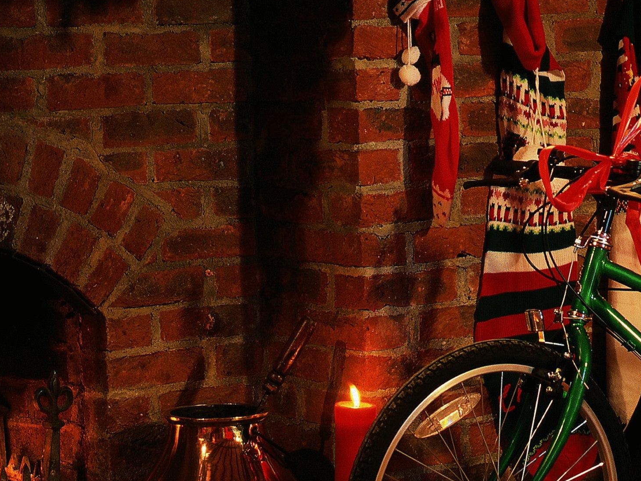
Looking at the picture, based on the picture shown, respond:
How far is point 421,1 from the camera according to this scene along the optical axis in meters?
3.27

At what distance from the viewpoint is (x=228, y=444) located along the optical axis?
3.27m

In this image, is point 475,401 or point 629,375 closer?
point 475,401

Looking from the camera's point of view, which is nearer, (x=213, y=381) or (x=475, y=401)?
(x=475, y=401)

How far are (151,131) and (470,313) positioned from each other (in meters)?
0.81

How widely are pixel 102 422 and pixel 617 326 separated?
3.72ft

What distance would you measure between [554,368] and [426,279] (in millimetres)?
555

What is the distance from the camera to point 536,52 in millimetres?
3436

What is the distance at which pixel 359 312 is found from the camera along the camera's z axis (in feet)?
11.1

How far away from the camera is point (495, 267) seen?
3.46 metres

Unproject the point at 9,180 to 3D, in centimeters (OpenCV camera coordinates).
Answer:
(-64, -12, 330)

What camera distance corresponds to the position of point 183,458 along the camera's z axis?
10.7 ft

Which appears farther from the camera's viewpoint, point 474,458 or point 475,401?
point 474,458

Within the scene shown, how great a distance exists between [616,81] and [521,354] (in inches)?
39.9

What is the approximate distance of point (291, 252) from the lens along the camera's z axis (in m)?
3.53

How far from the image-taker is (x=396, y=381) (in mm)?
3419

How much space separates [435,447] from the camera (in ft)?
11.5

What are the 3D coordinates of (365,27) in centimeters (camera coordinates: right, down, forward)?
(9, -44, 330)

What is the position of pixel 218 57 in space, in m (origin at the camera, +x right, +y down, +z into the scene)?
(-0.22, -0.40, 3.50)

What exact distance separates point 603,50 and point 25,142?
137 cm

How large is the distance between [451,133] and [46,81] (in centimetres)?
85
